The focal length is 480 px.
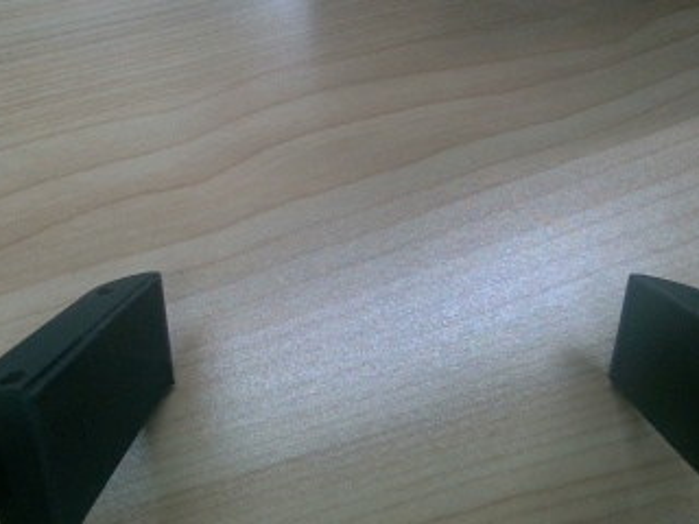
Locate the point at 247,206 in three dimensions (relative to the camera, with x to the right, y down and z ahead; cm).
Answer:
(-2.9, -1.6, 13.7)

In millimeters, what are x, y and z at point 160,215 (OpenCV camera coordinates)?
(-55, -14, 138)

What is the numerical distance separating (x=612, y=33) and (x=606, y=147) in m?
0.06

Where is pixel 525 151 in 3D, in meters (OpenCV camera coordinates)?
(0.053, -0.033, 0.144)

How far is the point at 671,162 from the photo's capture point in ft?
0.47

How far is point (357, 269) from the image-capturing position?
12.6 cm

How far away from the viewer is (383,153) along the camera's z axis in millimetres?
143

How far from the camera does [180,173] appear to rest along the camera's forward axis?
0.14m

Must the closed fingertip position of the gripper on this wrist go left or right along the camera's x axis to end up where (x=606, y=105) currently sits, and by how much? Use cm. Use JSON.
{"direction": "right", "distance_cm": 7.3}

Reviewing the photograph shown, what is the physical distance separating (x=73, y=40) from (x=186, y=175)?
84 mm

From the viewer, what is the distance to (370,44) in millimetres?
166

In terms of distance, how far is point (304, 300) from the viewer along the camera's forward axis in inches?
4.88

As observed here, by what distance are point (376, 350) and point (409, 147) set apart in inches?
2.52

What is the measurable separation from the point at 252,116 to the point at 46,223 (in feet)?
0.23

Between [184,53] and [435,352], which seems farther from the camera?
[184,53]

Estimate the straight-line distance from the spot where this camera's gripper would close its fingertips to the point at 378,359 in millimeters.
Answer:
17

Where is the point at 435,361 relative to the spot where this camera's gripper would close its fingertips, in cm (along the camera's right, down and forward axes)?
(1.2, 1.7, 0.3)

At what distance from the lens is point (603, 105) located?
0.499ft

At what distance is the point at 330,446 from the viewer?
110mm

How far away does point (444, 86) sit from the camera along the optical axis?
6.16 inches

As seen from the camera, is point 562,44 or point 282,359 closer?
point 282,359

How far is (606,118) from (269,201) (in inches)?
4.29

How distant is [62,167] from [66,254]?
1.25 inches
